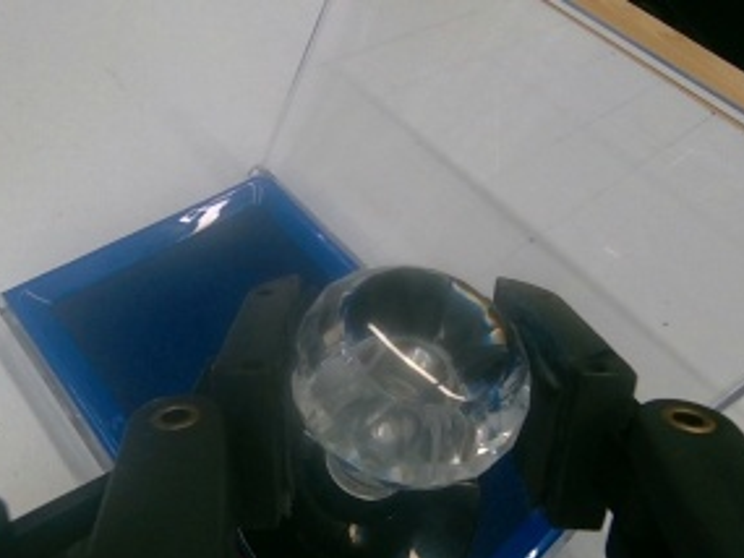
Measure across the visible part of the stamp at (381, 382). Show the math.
True span ≈ 3.5 cm
Opposite edges: (292, 397), (527, 359)
Span in the image = √((527 − 292)² + (397 − 359)²) = 238 px
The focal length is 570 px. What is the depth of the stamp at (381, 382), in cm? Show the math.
Depth = focal length × true span ÷ span in the image = 570 × 3.5 ÷ 238 = 8.4 cm
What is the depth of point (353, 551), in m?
0.098
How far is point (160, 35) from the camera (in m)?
0.241
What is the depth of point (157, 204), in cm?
18.8
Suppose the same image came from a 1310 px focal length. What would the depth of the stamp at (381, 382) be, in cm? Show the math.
Depth = focal length × true span ÷ span in the image = 1310 × 3.5 ÷ 238 = 19.3 cm
